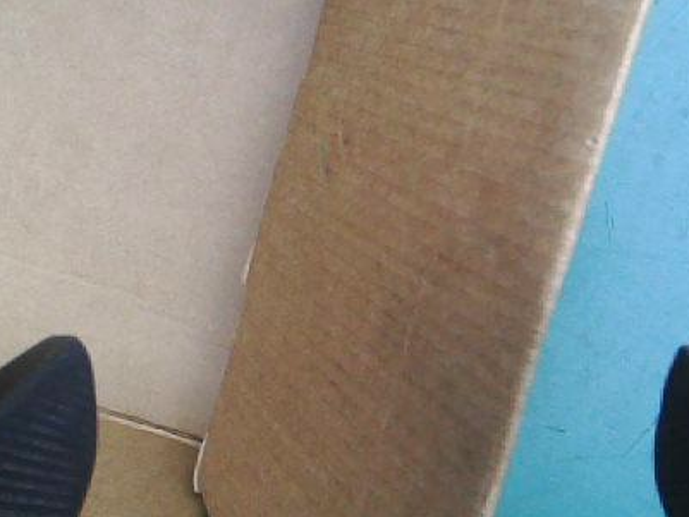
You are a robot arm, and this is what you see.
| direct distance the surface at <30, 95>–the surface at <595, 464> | 20.4cm. |
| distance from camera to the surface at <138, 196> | 26.2cm. |
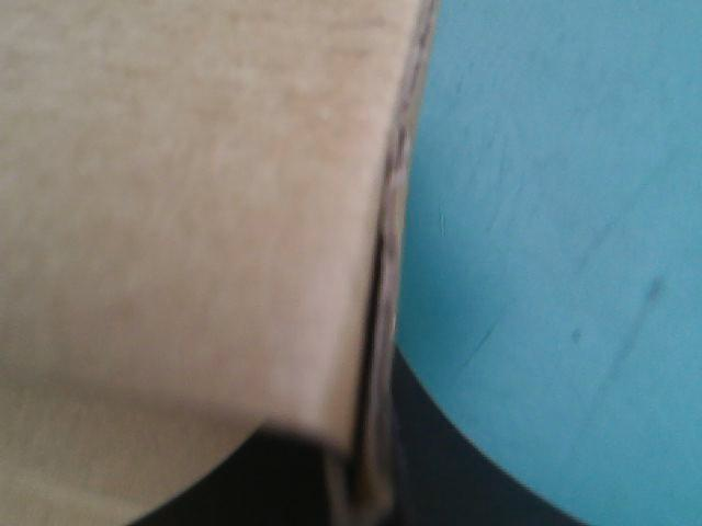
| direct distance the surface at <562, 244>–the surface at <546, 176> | 2.9cm. |
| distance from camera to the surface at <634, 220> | 22.5cm. |
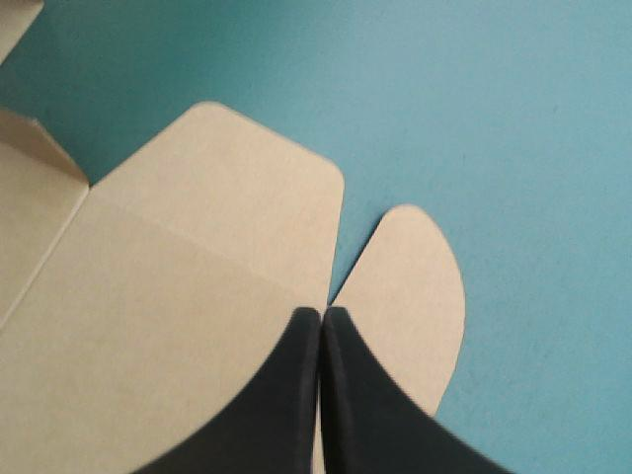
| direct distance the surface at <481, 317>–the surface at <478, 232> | 6.2cm. |
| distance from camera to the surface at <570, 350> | 36.0cm. |
